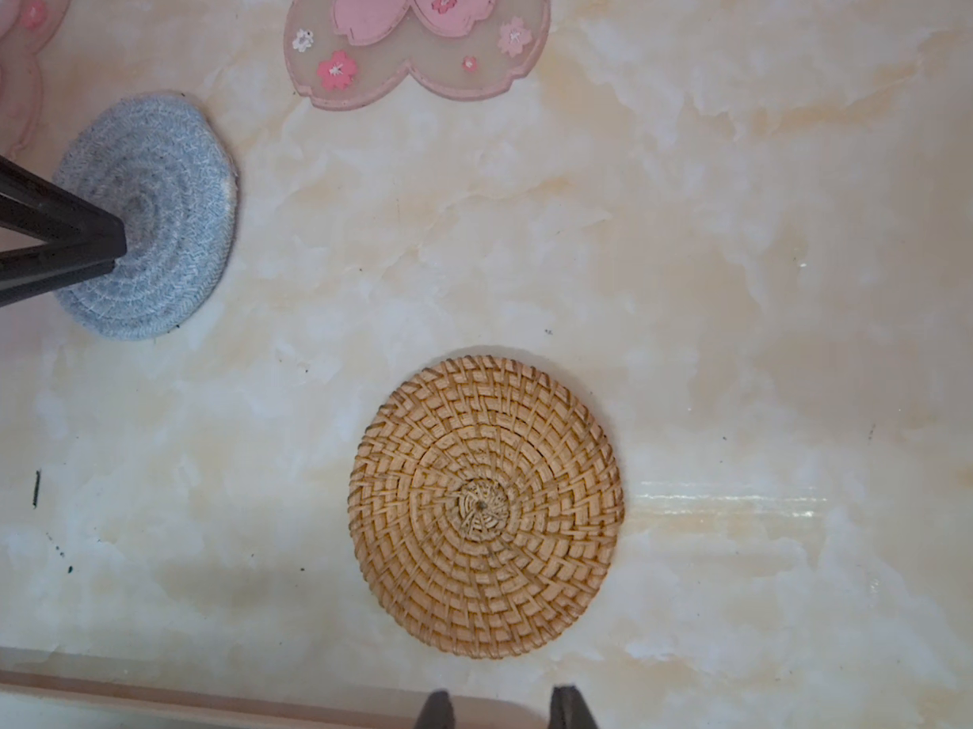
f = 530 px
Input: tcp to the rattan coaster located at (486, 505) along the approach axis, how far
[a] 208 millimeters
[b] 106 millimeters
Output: [b]
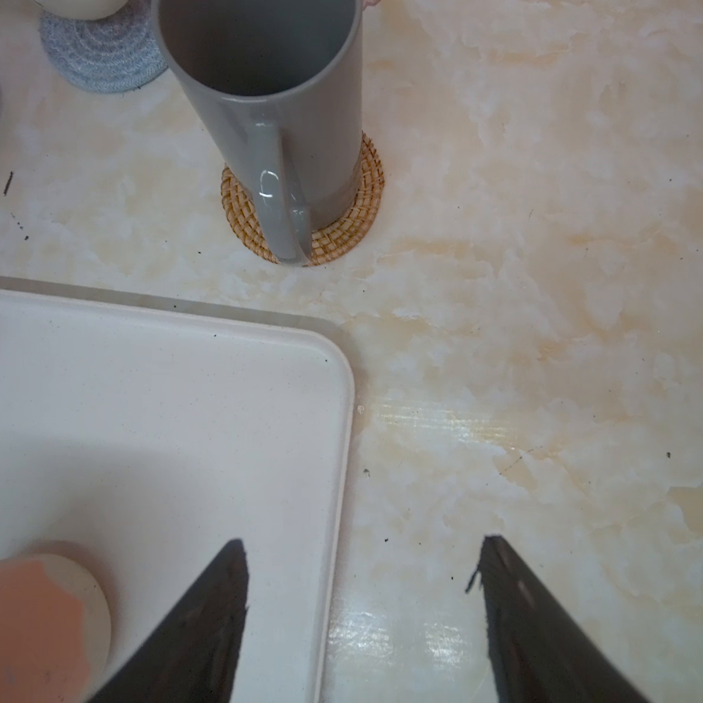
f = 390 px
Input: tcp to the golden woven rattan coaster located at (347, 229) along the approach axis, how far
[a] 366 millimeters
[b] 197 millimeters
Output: [b]
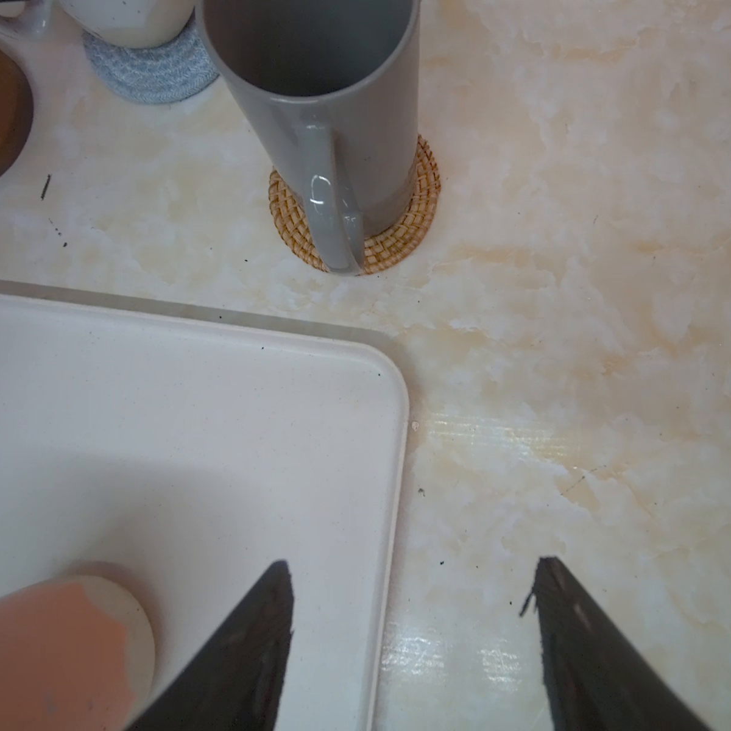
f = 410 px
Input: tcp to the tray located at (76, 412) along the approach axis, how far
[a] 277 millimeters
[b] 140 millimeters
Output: [b]
